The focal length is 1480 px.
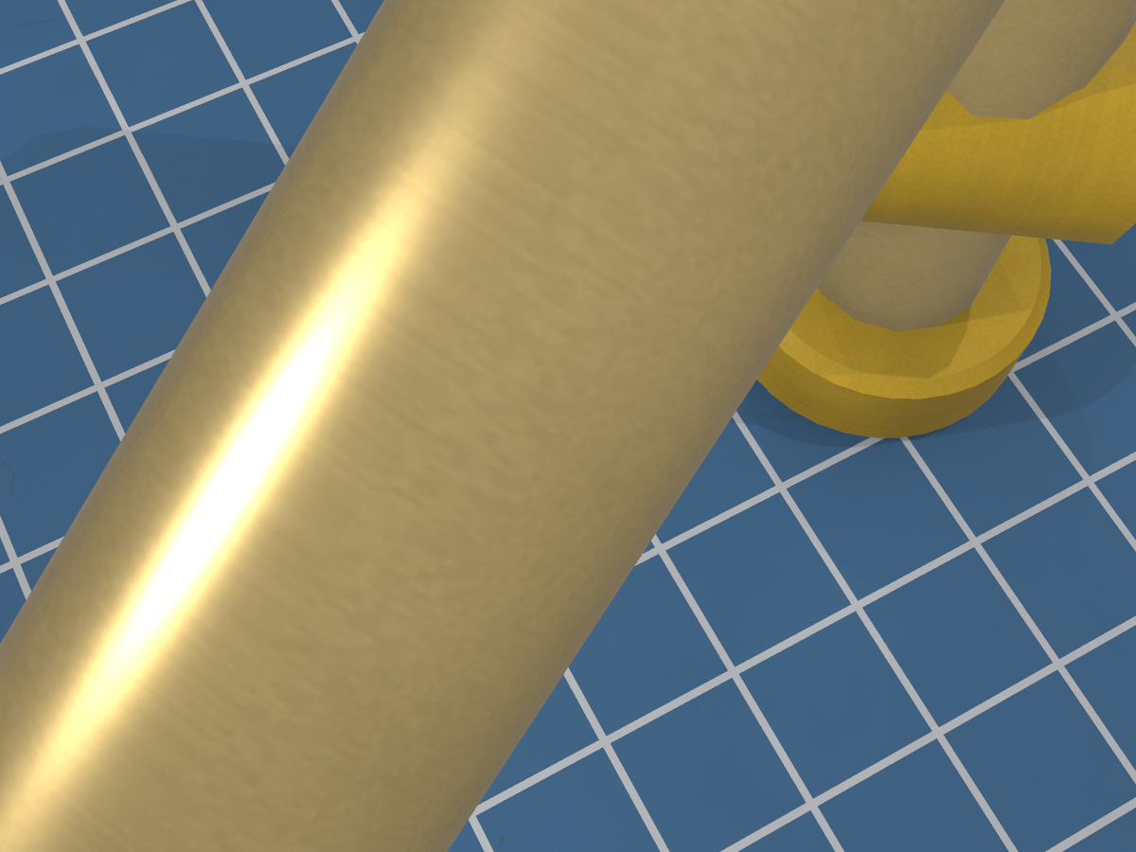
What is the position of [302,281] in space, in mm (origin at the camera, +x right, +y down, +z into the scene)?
(-25, -13, 138)

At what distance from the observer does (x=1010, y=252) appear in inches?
16.71

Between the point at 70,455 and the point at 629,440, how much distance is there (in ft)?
1.069

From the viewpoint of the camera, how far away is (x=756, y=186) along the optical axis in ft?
0.440

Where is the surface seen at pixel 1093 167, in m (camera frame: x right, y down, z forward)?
(0.116, -0.057, 0.327)

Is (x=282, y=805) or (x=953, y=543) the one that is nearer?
(x=282, y=805)

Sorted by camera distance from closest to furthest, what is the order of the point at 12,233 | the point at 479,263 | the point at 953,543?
the point at 479,263 → the point at 953,543 → the point at 12,233

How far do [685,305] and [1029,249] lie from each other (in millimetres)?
316

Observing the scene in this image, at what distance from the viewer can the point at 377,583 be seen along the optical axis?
0.136 metres

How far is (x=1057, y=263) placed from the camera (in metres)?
0.464

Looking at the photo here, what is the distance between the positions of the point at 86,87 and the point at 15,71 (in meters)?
0.025

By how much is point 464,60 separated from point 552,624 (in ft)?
0.179

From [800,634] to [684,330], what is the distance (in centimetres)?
28.9

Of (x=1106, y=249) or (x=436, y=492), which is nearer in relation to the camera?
(x=436, y=492)

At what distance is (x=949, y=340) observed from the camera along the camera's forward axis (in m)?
0.412

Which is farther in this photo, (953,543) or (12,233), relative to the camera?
(12,233)

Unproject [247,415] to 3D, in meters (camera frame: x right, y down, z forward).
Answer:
(-0.030, -0.001, 0.138)

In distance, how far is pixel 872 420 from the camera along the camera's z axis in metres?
0.423

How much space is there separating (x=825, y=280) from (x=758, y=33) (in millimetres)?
288

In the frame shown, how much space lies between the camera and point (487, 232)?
5.17 inches

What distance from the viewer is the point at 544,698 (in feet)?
0.511

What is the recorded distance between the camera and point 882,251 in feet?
1.249

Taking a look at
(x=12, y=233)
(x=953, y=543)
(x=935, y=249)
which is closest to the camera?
(x=935, y=249)
